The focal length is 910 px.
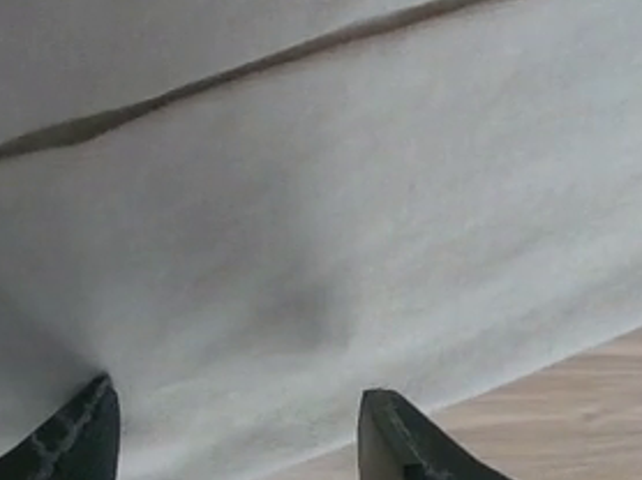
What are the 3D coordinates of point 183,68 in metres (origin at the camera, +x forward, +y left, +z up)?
(0.120, 0.018, 0.023)

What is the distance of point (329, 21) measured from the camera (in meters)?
0.125

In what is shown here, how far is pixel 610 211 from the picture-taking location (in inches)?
6.90

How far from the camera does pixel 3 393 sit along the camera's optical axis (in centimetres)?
14.0

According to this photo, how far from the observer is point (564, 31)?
14.4 centimetres

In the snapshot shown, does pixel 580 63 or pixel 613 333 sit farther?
pixel 613 333

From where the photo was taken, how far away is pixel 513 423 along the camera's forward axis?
0.218 m

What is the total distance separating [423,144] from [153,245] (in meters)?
0.045

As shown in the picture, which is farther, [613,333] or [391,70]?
[613,333]

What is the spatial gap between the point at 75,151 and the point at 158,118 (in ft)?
0.039

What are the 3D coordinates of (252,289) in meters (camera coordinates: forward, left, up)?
(0.149, 0.011, -0.008)

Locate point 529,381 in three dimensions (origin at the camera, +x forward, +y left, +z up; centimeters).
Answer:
(20.8, -4.7, -3.2)

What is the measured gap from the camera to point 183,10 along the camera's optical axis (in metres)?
0.114

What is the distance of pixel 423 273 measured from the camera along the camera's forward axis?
0.164 m

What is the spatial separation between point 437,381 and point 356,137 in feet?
0.226

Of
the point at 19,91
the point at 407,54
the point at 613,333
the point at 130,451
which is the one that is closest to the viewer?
the point at 19,91

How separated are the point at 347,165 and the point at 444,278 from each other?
3.6 centimetres

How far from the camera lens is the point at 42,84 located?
11.3 cm

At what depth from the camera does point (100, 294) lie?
0.136 metres

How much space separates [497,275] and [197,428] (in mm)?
63

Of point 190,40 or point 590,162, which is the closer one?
point 190,40

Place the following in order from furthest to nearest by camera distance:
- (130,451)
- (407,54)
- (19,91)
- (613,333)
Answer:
(613,333) > (130,451) > (407,54) > (19,91)
